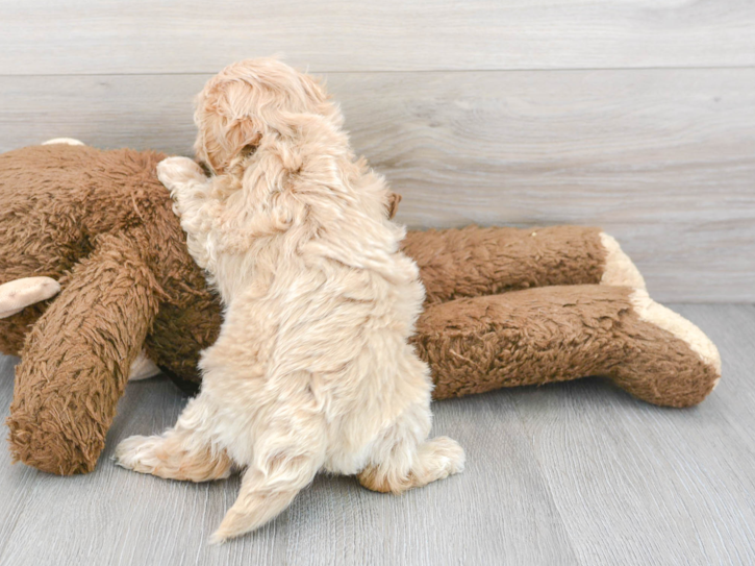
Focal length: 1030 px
Okay, how far behind the brown plush toy at [152, 300] does pixel [747, 187] sit?
=> Looks like 15.7 centimetres.
From the camera's point of view, which is nearer: pixel [267, 80] or pixel [441, 170]?
=> Pretty sure it's pixel [267, 80].
Let me know the depth of the cream colored puppy at [296, 305].
=> That's 65.6 centimetres.
Compute the depth of pixel [628, 73] in camera coordinates.
=> The depth is 84.1 centimetres.
Tell me the distance between the cream colored puppy at [296, 305] and the brown plush toy at [152, 300].
=> roughly 12.6 centimetres
